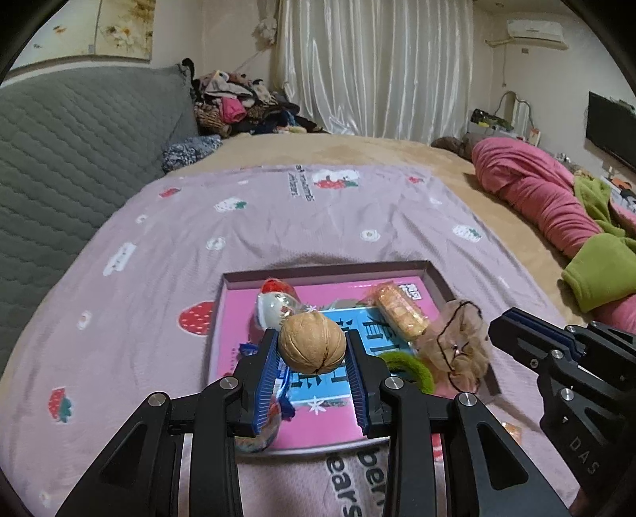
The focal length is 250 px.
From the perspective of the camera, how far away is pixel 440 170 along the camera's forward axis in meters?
0.862

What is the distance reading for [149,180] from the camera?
0.782m

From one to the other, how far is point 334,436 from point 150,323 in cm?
27.2

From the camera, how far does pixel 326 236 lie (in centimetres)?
42.4

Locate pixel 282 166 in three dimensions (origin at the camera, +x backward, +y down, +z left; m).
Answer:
(-0.733, -0.340, 0.102)

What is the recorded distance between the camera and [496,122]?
1.910 metres

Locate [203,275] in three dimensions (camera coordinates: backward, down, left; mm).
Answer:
(-351, 5, 169)

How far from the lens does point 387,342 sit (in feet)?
0.910

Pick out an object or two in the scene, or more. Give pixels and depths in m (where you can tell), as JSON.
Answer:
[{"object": "pale fluffy hair tie", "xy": [457, 342]}, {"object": "lilac blanket", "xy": [318, 223], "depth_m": 0.458}, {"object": "red-and-white plastic egg", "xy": [274, 304], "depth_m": 0.263}, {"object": "shallow box", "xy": [435, 278], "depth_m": 0.333}, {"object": "walnut", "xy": [312, 343], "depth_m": 0.102}, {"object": "green fuzzy hair tie", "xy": [409, 368]}]

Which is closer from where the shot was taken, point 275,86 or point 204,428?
point 204,428

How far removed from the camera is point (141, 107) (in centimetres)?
66.9

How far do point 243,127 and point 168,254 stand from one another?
138.7cm

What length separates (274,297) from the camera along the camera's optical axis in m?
0.267

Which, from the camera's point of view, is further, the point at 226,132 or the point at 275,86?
the point at 275,86

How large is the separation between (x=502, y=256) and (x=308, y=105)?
219.3cm

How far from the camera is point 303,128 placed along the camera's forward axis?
1.617 m

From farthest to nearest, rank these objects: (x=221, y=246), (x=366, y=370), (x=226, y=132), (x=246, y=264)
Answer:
(x=226, y=132) > (x=221, y=246) > (x=246, y=264) > (x=366, y=370)

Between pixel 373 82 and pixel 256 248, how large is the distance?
2434 mm
